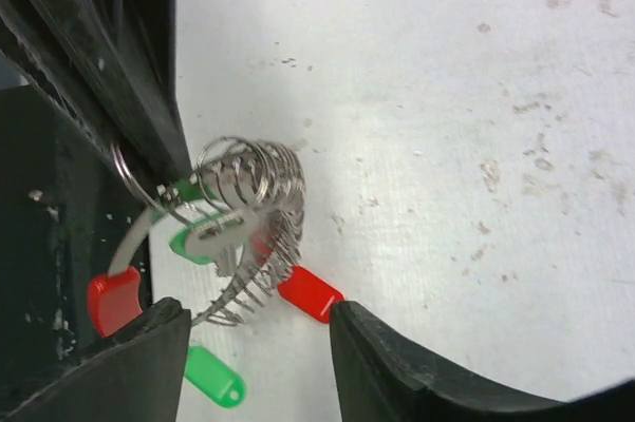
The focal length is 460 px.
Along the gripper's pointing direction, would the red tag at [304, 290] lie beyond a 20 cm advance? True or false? False.
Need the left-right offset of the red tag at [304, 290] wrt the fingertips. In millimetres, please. 27 mm to the right.
